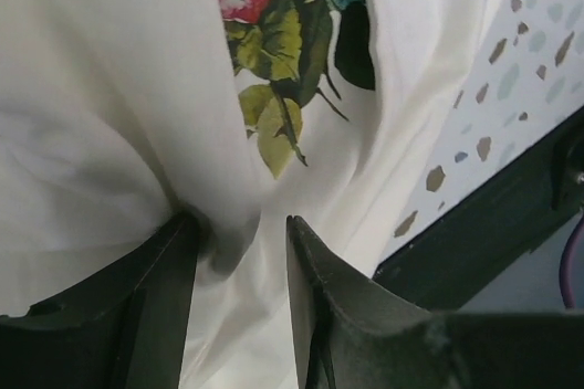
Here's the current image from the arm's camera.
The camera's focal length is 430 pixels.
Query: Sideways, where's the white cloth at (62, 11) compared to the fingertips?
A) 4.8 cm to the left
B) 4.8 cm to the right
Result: A
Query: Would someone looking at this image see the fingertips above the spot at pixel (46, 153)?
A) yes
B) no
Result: B
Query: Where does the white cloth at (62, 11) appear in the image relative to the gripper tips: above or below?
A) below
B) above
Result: B
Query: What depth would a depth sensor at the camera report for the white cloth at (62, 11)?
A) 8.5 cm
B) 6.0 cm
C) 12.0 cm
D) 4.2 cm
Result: C
